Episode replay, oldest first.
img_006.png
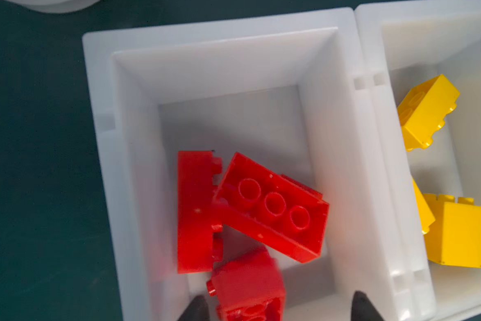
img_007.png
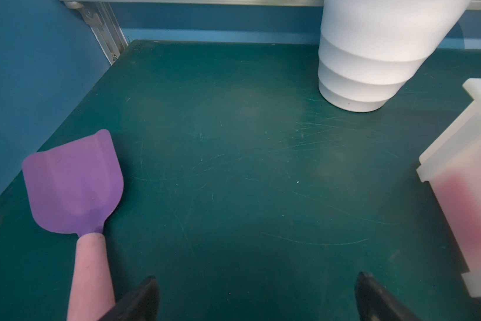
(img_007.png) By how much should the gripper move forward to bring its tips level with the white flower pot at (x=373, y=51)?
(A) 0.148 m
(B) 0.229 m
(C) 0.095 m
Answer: A
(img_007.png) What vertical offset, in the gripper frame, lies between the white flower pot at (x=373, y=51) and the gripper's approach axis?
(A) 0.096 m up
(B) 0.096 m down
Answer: A
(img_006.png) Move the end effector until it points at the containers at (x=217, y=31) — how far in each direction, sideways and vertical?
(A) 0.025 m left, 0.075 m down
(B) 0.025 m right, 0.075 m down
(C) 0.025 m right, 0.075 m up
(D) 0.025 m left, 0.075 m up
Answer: D
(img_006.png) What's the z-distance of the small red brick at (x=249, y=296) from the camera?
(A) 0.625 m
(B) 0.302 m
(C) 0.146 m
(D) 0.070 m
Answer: C
